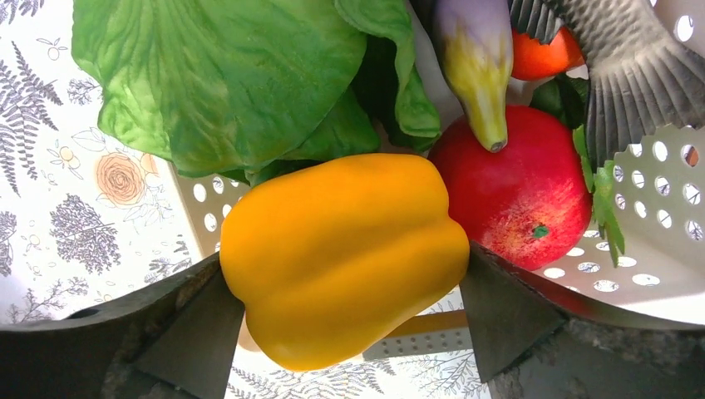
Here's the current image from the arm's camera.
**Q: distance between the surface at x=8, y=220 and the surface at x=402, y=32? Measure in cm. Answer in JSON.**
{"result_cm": 33.7}

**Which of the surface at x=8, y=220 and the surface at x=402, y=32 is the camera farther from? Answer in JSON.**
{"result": "surface at x=8, y=220"}

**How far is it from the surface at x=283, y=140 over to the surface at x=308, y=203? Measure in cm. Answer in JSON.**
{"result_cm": 2.7}

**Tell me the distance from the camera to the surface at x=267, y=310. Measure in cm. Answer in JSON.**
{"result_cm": 10.8}

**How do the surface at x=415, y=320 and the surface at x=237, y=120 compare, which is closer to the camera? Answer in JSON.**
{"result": "surface at x=237, y=120"}

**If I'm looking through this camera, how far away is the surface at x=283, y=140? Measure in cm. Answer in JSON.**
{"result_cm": 12.1}

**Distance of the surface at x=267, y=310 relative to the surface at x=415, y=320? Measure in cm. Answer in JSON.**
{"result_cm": 7.6}

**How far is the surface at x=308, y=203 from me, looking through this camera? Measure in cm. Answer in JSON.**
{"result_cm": 10.8}

